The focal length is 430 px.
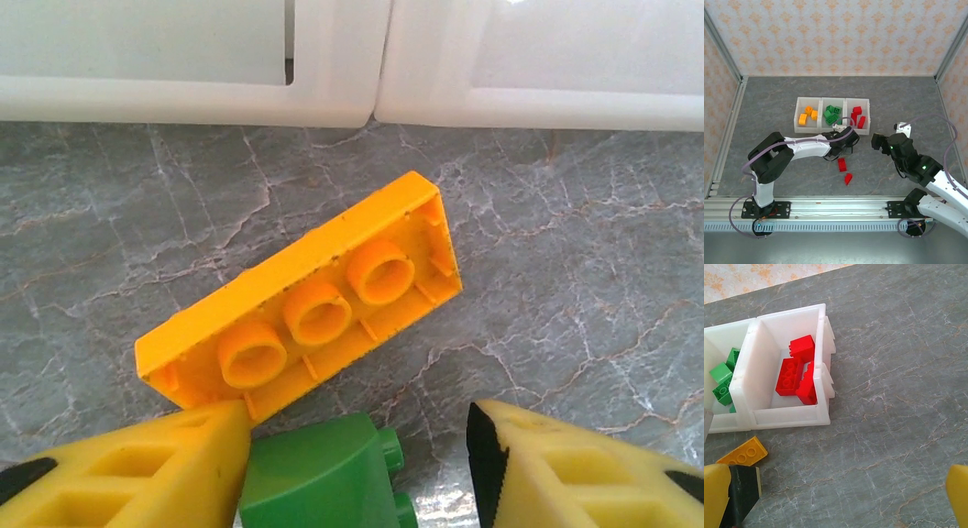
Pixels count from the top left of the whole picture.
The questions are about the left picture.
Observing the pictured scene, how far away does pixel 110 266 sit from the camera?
0.10 m

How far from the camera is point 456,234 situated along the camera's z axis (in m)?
0.11

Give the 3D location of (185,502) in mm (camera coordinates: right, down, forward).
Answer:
(-26, 39, 69)

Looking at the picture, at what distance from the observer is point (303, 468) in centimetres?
8.1

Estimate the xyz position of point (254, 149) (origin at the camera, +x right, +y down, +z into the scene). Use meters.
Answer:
(-0.023, -0.028, 0.107)

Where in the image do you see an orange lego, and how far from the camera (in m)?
(303, 314), 0.082 m

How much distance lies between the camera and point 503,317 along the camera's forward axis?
0.374 feet

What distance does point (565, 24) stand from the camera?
0.226ft

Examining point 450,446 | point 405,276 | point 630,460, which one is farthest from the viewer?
point 450,446

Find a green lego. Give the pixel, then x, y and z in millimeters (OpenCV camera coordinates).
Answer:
(323,473), at (-4, 38, 78)

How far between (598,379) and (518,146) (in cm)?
6.7

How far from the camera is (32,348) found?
0.10 meters

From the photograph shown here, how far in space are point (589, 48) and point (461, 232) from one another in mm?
51

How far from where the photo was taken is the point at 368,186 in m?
0.11

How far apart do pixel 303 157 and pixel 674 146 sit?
10.6 centimetres

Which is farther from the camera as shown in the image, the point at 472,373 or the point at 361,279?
the point at 472,373

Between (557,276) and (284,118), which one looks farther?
(557,276)

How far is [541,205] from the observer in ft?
0.38

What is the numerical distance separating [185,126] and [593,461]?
0.11 metres
